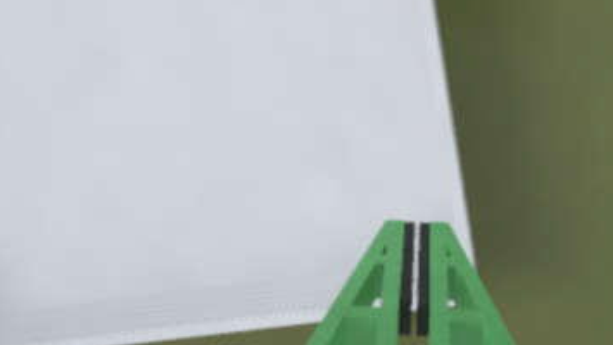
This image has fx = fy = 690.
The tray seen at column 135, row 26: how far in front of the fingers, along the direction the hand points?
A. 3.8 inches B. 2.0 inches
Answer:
A
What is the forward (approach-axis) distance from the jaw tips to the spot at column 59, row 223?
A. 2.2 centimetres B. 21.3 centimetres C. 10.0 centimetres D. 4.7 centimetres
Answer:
C
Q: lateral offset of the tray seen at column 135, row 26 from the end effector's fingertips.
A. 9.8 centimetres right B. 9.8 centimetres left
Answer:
B
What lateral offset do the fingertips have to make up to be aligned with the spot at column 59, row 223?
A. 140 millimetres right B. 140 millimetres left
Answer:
B
